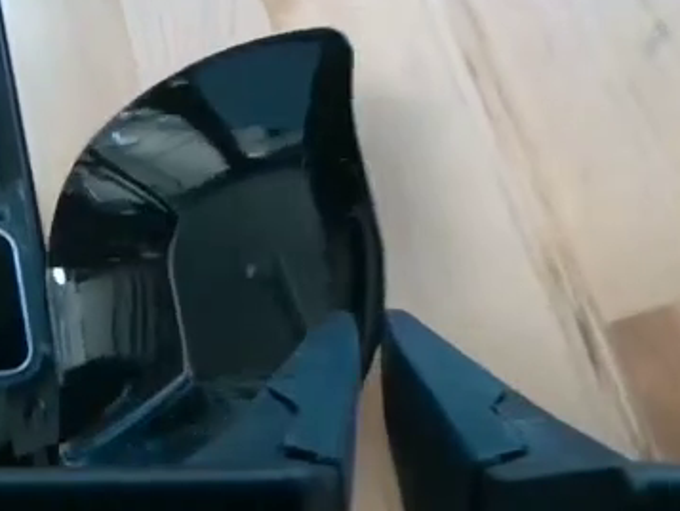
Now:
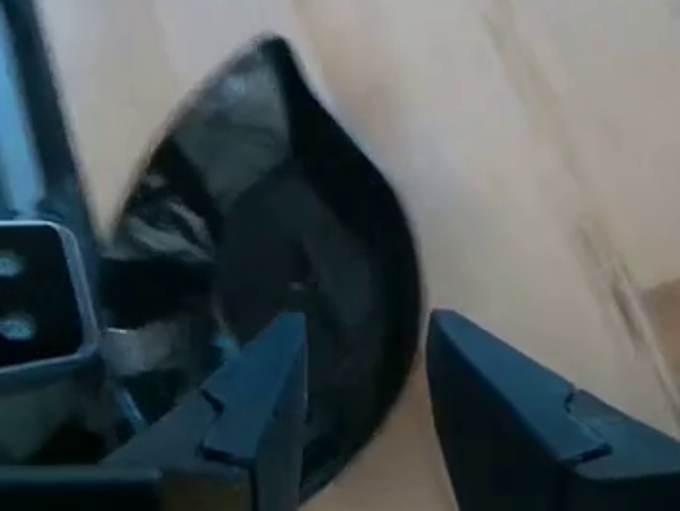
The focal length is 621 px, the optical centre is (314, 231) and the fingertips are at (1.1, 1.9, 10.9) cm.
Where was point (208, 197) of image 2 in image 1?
[158, 193]
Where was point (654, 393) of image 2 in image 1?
[613, 421]
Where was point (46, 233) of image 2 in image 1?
out of view
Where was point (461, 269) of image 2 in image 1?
[422, 280]
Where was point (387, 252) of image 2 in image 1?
[359, 258]
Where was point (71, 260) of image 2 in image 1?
[13, 268]
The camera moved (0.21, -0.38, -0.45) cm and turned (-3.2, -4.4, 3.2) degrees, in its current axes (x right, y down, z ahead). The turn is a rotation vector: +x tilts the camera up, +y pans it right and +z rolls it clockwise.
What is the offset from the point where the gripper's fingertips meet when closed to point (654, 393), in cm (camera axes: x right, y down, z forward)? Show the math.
In image 1: (613, 421)
Lens distortion: small
Corrected for the turn = (613, 421) rotated by (3.2, 4.4, -3.2) degrees = (679, 372)
Parallax in x = 679 − 654 = 25 px
Pixels from centre = 679 − 314 = 365 px
Depth = (focal length × move right − pixels from centre × move ahead) ÷ parallax = (621 × 0.21 − 365 × (-0.45)) ÷ 25 = (130.41 − (-164.25)) ÷ 25 = 294.66 ÷ 25 = 11.8 cm
Right of the camera = (x − centre x) × depth ÷ focal length = (654 − 314) × 11.8 ÷ 621 = 6.5 cm
Down from the camera = (y − centre y) × depth ÷ focal length = (393 − 231) × 11.8 ÷ 621 = 3.1 cm
From the fingertips = (right, down, depth) − fingertips = (6.5, 3.1, 11.8) − (1.1, 1.9, 10.9) = (5.4, 1.2, 0.9) cm
Is that point where the fingertips would close? no
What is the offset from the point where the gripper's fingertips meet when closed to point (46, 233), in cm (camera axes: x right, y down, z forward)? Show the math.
In image 1: out of view, so can't triangulate
Estimated depth ≈ 18.5 cm
Right of the camera = (x − centre x) × depth ÷ focal length = (46 − 314) × 18.5 ÷ 621 = -8.0 cm
Down from the camera = (y − centre y) × depth ÷ focal length = (233 − 231) × 18.5 ÷ 621 = 0.1 cm
From the fingertips = (right, down, depth) − fingertips = (-8.0, 0.1, 18.5) − (1.1, 1.9, 10.9) = (-9.1, -1.8, 7.6) cm
Is that point where the fingertips would close? no
